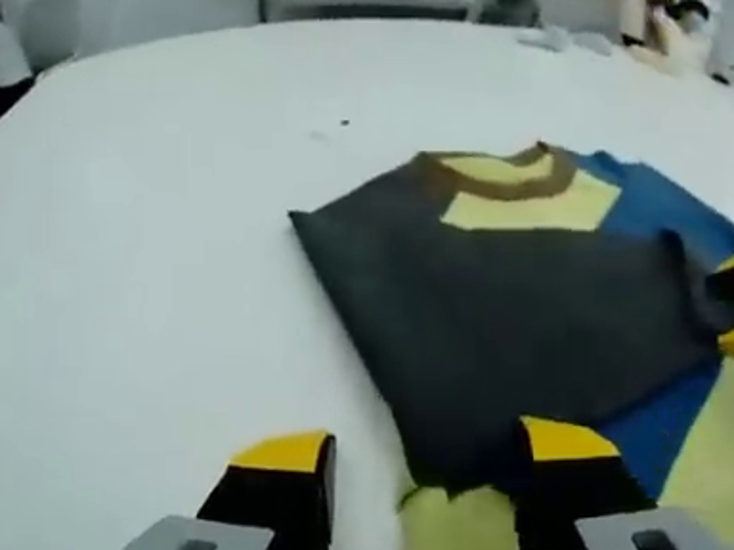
Which one's further back, the white table located at (144, 224) or the shirt located at (524, 298)?
white table
Which of these two is further from the camera: the spot at (241, 117), the spot at (432, 272)?
spot at (241, 117)
From the camera's point of view, is the spot at (564, 182) or the spot at (350, 128) farther away?
spot at (350, 128)
